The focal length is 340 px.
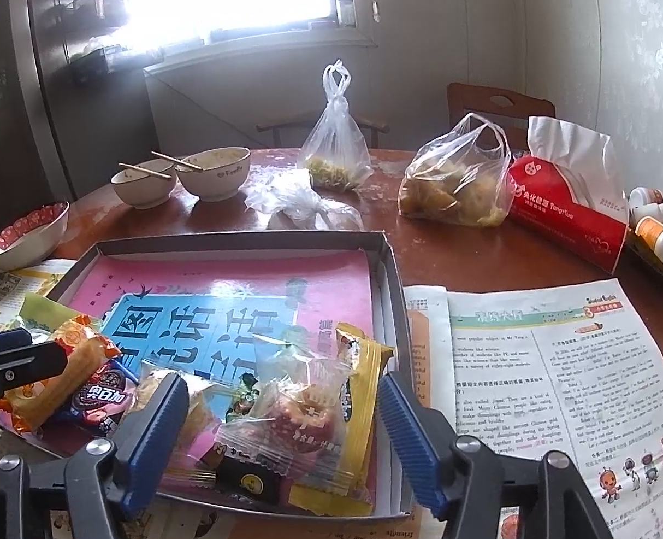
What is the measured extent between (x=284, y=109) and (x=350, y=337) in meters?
1.204

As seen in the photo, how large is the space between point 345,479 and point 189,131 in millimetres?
1402

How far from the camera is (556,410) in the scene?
181mm

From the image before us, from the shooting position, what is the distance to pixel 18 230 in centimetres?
38.3

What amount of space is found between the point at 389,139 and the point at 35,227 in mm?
1175

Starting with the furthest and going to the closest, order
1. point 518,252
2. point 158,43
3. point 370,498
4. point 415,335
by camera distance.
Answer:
point 158,43
point 518,252
point 415,335
point 370,498

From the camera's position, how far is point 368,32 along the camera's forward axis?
3.283 ft

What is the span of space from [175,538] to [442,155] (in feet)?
1.450

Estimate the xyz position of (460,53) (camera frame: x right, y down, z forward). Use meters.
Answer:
(0.516, -0.815, 1.012)

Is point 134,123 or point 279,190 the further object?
point 134,123

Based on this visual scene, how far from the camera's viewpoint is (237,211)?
43.4 cm

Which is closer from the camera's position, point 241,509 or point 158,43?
point 241,509

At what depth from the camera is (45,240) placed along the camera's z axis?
1.106ft

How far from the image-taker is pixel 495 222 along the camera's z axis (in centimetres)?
37.0

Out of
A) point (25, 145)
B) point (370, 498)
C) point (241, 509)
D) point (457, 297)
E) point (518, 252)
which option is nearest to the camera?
point (241, 509)

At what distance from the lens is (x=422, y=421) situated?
0.281ft

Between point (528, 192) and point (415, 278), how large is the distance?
0.206 m

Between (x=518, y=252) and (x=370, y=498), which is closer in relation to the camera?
(x=370, y=498)

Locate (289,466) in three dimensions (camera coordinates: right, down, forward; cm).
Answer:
(-1.6, 8.3, 12.4)

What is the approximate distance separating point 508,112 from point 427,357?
108.7 cm

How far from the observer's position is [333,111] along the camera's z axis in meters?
0.436

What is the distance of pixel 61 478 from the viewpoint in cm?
5.0

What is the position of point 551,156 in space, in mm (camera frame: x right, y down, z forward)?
(283, -145, 342)
